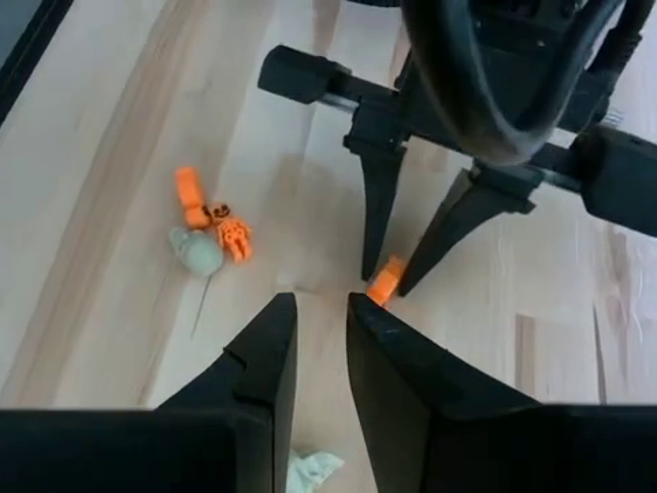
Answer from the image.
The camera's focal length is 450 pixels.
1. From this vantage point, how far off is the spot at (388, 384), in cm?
7.9 cm
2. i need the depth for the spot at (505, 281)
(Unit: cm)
25.9 cm
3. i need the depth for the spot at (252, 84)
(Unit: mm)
290 mm
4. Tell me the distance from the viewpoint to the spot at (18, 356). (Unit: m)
0.207 m
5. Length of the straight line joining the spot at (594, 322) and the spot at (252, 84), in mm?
247 mm
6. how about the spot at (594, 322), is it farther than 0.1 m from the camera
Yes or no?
Yes
